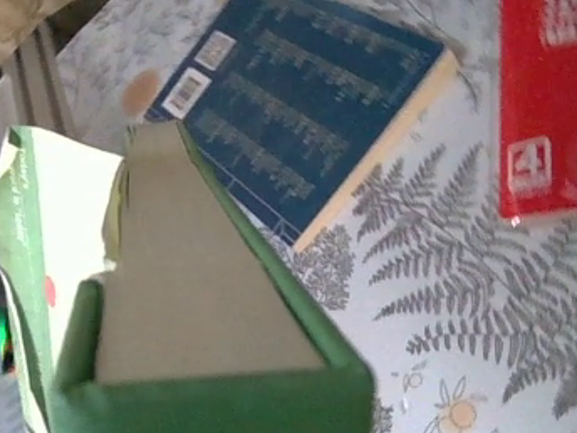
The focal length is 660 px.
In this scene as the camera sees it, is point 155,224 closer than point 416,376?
Yes

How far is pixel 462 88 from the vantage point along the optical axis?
0.344 meters

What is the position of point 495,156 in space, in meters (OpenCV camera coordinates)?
(0.093, -0.027, 0.316)

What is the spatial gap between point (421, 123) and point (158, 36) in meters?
0.259

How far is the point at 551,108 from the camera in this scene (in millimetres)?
304

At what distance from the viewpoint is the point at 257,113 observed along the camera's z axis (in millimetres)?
400

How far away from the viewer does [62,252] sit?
0.130 meters

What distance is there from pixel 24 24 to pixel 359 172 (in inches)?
18.19

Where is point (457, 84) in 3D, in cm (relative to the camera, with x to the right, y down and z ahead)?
(8.3, -6.6, 34.6)

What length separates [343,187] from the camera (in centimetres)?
34.5

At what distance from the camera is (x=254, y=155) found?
1.272 feet

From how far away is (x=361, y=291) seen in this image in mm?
323

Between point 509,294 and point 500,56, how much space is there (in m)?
0.120

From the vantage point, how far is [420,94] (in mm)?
343

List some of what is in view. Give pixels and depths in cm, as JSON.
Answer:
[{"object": "green book", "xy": [207, 430], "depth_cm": 4.1}]

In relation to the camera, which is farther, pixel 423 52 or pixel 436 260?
pixel 423 52

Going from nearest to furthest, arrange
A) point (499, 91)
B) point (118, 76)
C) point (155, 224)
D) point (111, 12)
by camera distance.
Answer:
point (155, 224) → point (499, 91) → point (118, 76) → point (111, 12)

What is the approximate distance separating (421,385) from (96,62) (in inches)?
15.85
